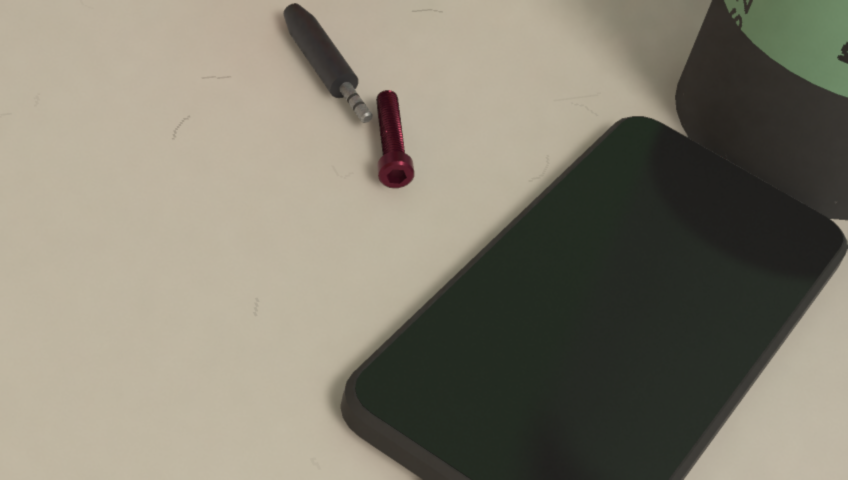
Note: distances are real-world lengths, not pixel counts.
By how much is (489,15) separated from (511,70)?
1.02 inches

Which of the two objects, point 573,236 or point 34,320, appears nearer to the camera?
point 34,320

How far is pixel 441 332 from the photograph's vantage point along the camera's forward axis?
37.5 centimetres

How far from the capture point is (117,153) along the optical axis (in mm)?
407

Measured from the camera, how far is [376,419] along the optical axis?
1.156ft

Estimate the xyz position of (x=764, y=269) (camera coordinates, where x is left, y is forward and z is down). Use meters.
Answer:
(-0.086, 0.417, 0.007)

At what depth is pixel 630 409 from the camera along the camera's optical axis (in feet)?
1.217

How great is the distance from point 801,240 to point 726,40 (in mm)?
58

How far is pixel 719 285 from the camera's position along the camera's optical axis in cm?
40.8

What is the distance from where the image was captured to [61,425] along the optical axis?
0.343 m

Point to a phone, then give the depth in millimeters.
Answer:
[601,321], 390 millimeters

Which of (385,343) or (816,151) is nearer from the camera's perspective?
(385,343)

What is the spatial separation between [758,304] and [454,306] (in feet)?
0.261

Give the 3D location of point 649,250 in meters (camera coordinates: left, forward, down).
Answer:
(-0.057, 0.412, 0.003)

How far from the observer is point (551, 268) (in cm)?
39.9

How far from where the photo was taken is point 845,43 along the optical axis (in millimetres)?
415

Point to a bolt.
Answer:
(392, 143)

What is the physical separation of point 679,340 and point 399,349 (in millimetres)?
70

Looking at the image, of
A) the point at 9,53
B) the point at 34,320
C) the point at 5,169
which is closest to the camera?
the point at 34,320
